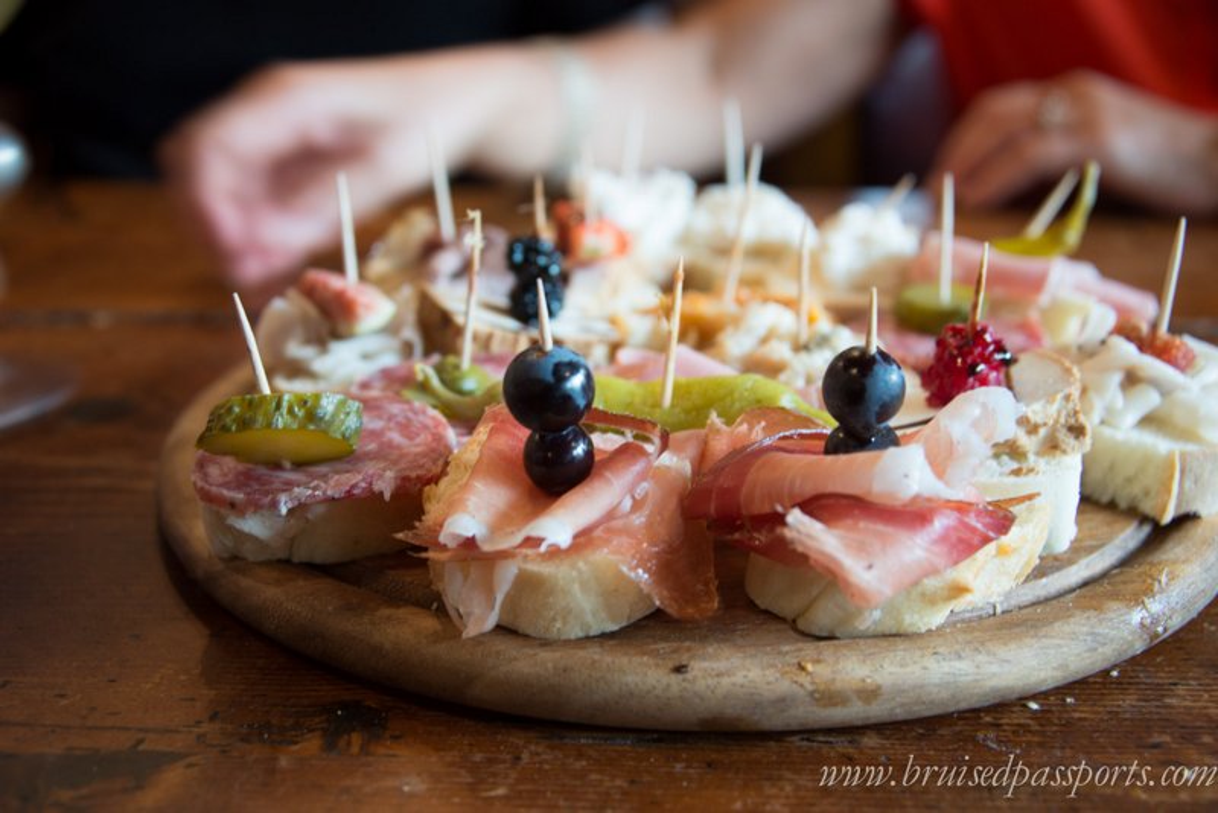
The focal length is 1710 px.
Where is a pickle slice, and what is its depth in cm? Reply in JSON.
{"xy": [283, 428], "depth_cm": 39.1}
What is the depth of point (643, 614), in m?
0.38
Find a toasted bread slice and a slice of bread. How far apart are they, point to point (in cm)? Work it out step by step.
Toasted bread slice: at (1043, 443), depth: about 40.1 cm
Slice of bread: at (912, 603), depth: about 36.8 cm
Gap in the image plane: about 5.0 cm
Depth gap = 40.1 - 36.8 = 3.3 cm
Straight-line distance = sqrt(gap in the image plane^2 + depth gap^2) = sqrt(5.0^2 + 3.3^2) = 6.0 cm
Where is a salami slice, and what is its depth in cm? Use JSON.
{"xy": [350, 477], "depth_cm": 39.9}
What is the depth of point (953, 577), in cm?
36.6
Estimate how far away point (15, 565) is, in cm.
43.0
